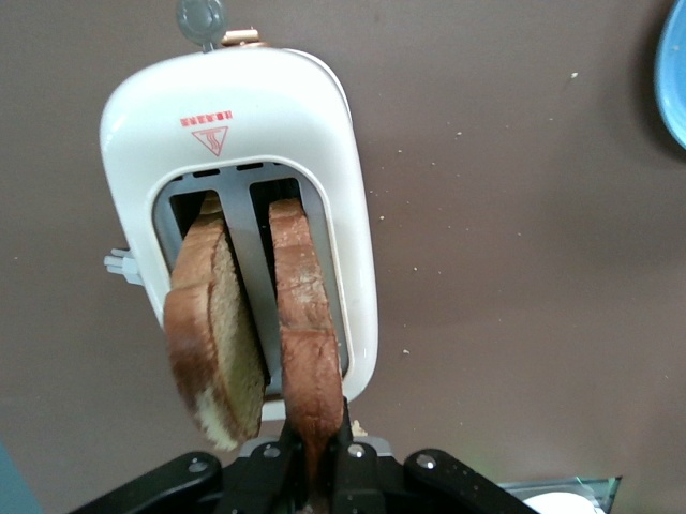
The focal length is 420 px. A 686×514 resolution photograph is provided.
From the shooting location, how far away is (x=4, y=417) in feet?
1.529

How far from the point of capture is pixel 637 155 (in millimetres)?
375

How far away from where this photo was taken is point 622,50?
13.25 inches

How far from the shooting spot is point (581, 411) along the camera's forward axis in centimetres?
51.0

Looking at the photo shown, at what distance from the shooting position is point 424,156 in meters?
0.366

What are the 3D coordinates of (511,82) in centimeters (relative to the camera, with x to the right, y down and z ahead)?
(13.7, -14.9, 34.4)

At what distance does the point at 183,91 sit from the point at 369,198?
21.7 centimetres

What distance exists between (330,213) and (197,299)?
7.9cm

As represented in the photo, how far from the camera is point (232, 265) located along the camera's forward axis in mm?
223

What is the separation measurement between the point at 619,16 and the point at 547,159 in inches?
4.59

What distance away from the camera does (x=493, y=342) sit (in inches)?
18.00

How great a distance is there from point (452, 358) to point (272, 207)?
32.5 cm

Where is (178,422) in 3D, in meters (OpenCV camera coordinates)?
(-0.197, 0.189, 0.484)

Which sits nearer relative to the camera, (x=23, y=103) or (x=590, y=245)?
(x=23, y=103)

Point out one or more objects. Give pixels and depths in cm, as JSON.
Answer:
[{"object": "toaster", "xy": [241, 119], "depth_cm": 19.1}]

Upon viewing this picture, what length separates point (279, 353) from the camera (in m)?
0.254

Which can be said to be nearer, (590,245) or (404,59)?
(404,59)
